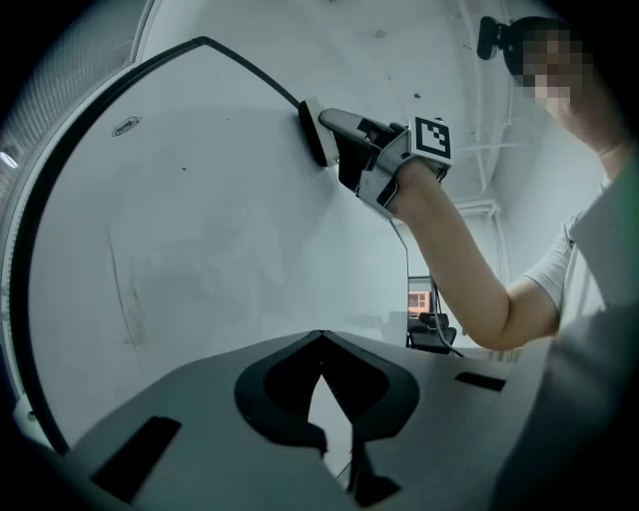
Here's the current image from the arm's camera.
### depth of point <326, 176> relative to point <431, 260>, how much more
Options: 0.141 meters | 0.639 meters | 0.066 meters | 0.300 meters
0.066 meters

### How far from the camera would you say point <307, 283> is?
Options: 0.408 meters | 0.273 meters | 0.183 meters | 0.608 meters
0.183 meters

### Camera-to-eraser located at <316, 133> range?
Options: 0.087 meters | 0.188 meters | 0.060 meters | 0.128 meters
0.188 meters

### Point <253, 182> — depth?
Options: 0.264 meters | 0.506 meters | 0.138 meters
0.138 meters

### Tell me the distance between the camera and point <331, 311>.
Options: 0.429 meters | 0.217 meters
0.217 meters

### At what distance from the camera does point <337, 294> appear?
Options: 0.111 meters | 0.076 meters | 0.161 meters | 0.235 meters
0.235 meters

### depth from camera for point <368, 313>
Options: 0.639 meters | 0.327 meters | 1.248 meters | 2.438 meters
0.327 meters

